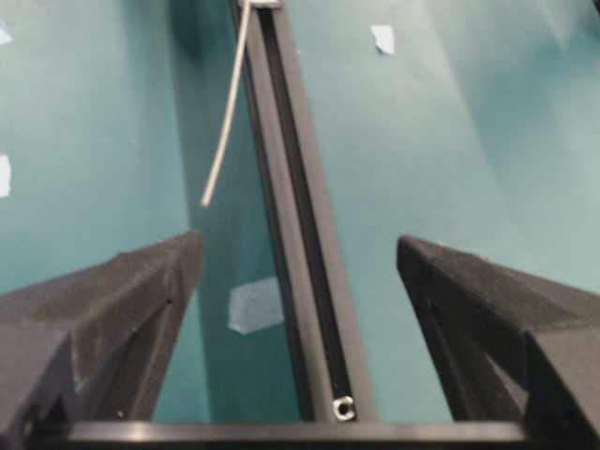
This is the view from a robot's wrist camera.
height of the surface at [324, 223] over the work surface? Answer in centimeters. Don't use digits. four centimetres
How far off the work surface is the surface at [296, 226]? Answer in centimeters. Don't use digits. four centimetres
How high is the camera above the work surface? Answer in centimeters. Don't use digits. twenty-two centimetres
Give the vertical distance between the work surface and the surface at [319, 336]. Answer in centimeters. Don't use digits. four centimetres
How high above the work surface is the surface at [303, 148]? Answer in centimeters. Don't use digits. four centimetres
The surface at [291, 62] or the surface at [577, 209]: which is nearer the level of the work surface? the surface at [577, 209]
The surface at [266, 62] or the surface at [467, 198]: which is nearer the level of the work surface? the surface at [467, 198]
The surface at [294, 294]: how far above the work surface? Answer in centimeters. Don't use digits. four centimetres
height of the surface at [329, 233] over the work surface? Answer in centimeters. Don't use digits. four centimetres
